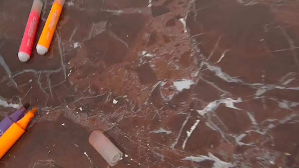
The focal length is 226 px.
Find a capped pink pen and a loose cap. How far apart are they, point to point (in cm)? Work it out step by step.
Capped pink pen: at (30, 31), depth ≈ 35.7 cm
Loose cap: at (105, 147), depth ≈ 21.8 cm
Difference in the image plane ≈ 20.5 cm
Depth difference = 35.7 - 21.8 = 13.9 cm
Straight-line distance = √(difference in the image plane² + depth difference²) = √(20.5² + 13.9²) = 24.8 cm
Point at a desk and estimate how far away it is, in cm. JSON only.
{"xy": [280, 9], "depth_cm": 26.7}
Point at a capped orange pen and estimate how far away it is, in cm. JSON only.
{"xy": [51, 21], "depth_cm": 35.5}
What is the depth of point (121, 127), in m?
0.239
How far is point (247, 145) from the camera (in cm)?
19.7
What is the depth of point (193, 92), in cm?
23.9
